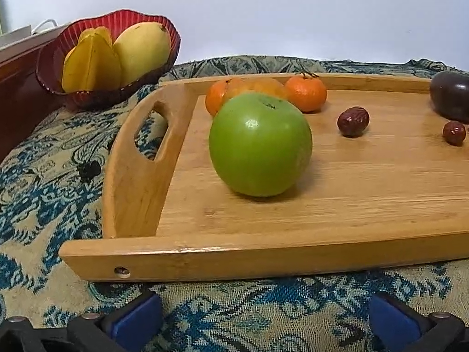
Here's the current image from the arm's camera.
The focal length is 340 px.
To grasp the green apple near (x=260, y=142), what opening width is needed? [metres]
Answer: 0.057 m
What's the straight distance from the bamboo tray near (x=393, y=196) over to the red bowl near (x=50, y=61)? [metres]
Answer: 0.504 m
